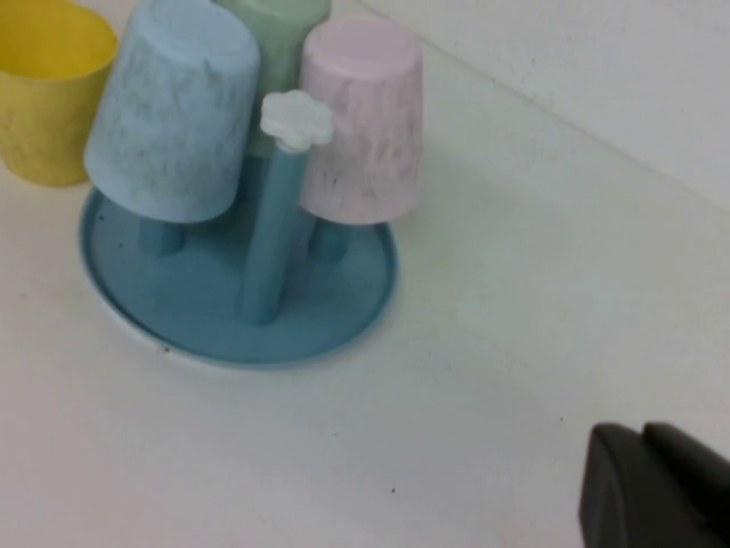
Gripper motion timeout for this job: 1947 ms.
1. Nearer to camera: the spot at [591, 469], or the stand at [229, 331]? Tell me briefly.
Should be the spot at [591, 469].
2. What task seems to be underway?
Probably placing cups on a rack
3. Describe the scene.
A round blue rack with upright pegs holds upside-down cups in blue, pink and green, with a white flower-shaped piece on top of its post. A yellow cup sits upright beside it on a pale surface. A dark object, likely part of the gripper, shows at the lower right.
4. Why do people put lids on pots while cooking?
A lid traps heat and steam, so food cooks faster and uses less energy.
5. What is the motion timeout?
1947 ms
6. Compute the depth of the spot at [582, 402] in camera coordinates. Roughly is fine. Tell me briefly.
42 cm or so.
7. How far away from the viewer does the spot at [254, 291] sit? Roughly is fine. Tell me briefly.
Approximately 37 cm.
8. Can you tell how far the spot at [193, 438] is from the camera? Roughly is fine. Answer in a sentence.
It's roughly 34 cm from the lens.
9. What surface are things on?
They are on a plain, pale, off-white surface.
